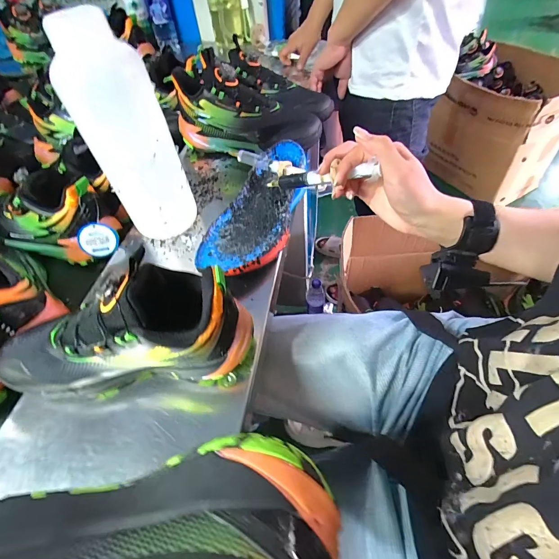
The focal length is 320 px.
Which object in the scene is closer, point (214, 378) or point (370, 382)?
point (214, 378)

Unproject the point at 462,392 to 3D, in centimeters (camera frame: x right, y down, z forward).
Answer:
(16.2, 10.0, 28.8)

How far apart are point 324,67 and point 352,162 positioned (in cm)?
48.0

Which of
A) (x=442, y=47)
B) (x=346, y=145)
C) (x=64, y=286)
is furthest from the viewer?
(x=442, y=47)

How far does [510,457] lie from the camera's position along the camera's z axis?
0.187 metres

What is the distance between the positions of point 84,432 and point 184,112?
50.6 centimetres

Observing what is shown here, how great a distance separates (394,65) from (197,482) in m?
0.732

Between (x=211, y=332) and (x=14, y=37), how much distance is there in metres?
1.181

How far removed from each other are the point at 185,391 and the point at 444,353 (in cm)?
30.9

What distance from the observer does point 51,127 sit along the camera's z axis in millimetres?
575

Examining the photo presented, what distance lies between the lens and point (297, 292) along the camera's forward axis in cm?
103.7

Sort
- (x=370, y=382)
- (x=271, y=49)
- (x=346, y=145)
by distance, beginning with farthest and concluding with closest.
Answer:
1. (x=271, y=49)
2. (x=370, y=382)
3. (x=346, y=145)

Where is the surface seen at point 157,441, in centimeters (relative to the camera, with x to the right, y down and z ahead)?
(-11.4, 15.1, 30.1)

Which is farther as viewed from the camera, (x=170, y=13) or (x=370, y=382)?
(x=170, y=13)

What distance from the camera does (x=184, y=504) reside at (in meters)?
0.155

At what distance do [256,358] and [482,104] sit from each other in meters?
1.503

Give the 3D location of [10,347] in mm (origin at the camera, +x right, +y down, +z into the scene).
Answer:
(-255, 65, 307)

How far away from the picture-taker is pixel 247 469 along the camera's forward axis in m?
0.163

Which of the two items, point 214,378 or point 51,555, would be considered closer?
point 51,555

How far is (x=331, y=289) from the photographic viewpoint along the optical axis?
1.265 m

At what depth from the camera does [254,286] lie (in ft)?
1.375

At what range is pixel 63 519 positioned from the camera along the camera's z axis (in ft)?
0.497

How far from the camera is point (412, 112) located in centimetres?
68.9
